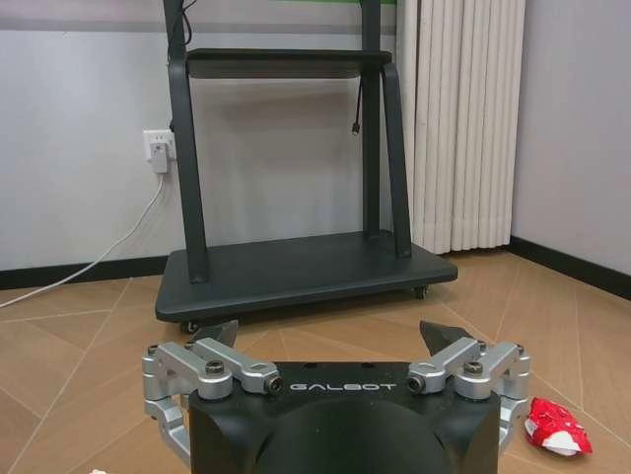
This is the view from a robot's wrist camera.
Seen from the camera, pixel [498, 255] lies further off than pixel [111, 455] by about 74.8 cm.
Of the two, pixel [601, 95] and pixel [532, 198], the one nearest the camera is pixel [601, 95].
In camera coordinates, pixel [436, 110] has a depth of 110.6 cm.
In camera coordinates, pixel [170, 214] has a depth of 116.7 cm.
